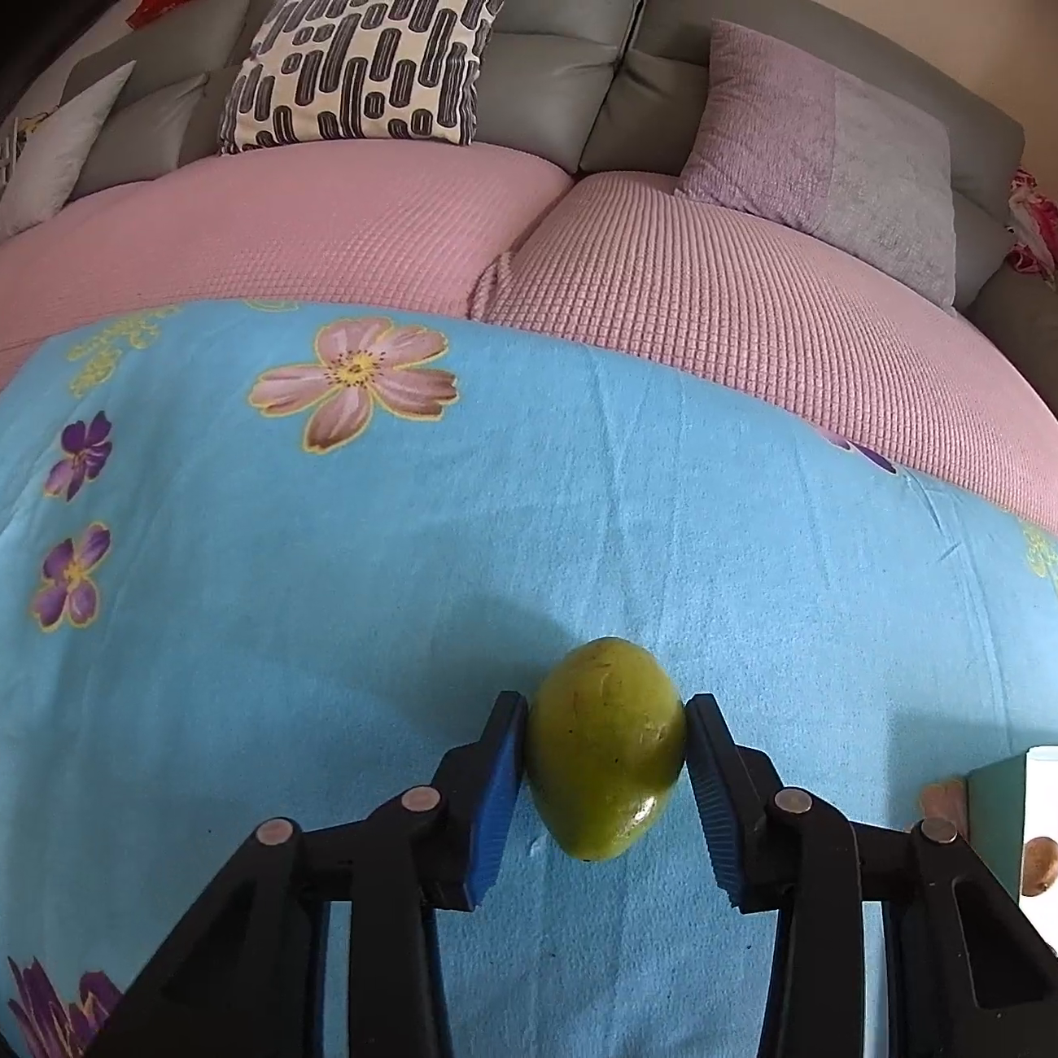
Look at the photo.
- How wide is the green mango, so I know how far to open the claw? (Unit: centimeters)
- Probably around 3.4 cm.
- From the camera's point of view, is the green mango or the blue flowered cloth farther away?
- The more distant is the blue flowered cloth.
